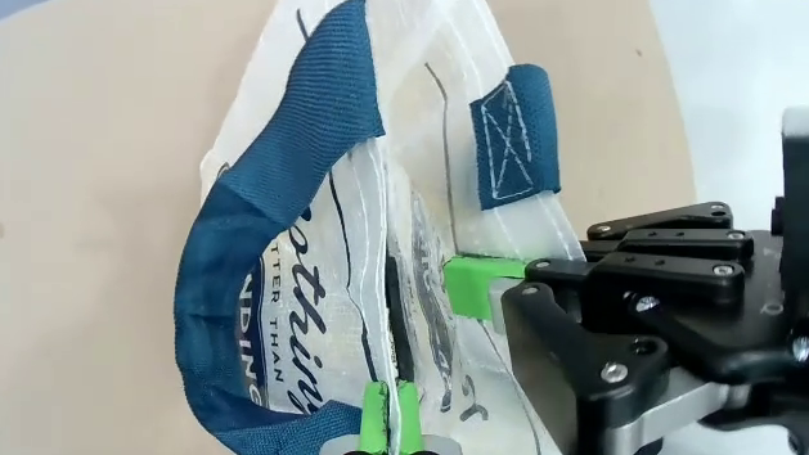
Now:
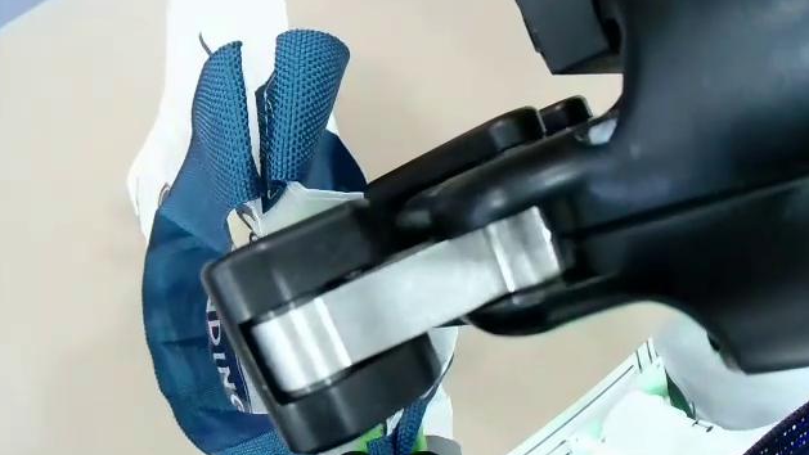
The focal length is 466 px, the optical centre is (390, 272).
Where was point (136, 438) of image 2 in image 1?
[130, 410]
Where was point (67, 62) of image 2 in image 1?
[138, 30]
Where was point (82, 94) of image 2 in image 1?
[148, 65]
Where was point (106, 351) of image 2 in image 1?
[119, 318]
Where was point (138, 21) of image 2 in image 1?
[214, 9]
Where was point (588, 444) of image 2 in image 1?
out of view
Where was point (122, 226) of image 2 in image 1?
[161, 201]
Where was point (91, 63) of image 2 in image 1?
[162, 38]
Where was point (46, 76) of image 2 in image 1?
[115, 39]
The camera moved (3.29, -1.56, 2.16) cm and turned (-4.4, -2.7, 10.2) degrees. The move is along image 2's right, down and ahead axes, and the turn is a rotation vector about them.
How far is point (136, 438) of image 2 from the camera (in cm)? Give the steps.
Match in image 1: (130, 410)
Lens distortion: too large to triangulate
Estimated depth ≈ 33.6 cm
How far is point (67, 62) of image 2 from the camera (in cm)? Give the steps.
Match in image 1: (138, 30)
Lens distortion: too large to triangulate
Estimated depth ≈ 28.9 cm
